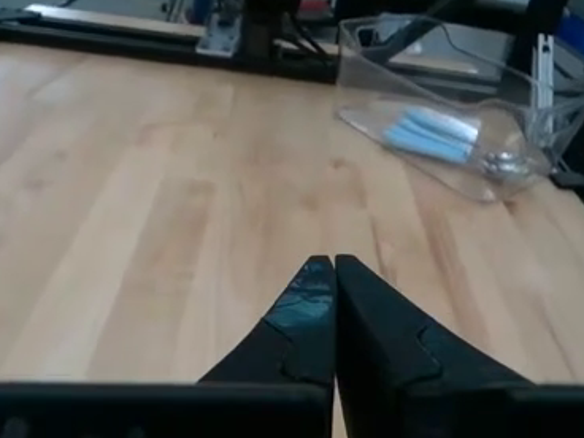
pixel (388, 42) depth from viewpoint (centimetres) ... 67.8
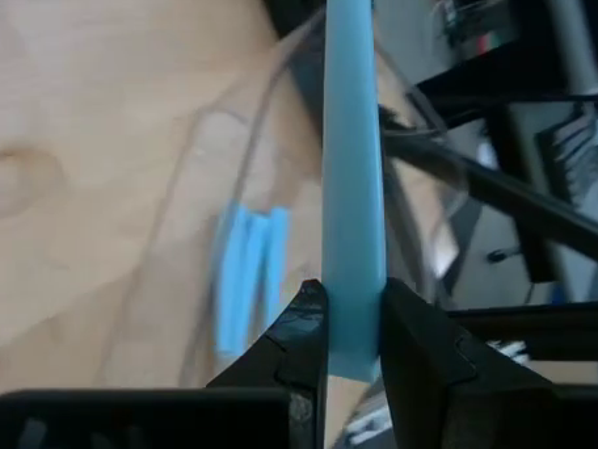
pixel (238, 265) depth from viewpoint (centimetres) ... 26.2
